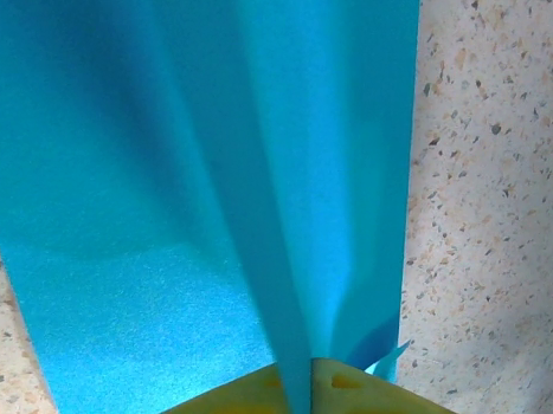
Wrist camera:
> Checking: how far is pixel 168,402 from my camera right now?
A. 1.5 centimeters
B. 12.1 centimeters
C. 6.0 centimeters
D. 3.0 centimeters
B. 12.1 centimeters
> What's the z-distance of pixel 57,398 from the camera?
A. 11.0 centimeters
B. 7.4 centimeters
A. 11.0 centimeters
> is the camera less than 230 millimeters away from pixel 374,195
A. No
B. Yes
B. Yes
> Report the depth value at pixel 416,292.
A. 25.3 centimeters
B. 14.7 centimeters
B. 14.7 centimeters
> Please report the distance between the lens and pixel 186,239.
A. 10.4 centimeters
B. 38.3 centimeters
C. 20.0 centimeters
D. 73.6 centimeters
A. 10.4 centimeters
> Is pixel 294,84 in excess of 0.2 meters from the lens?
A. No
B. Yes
A. No
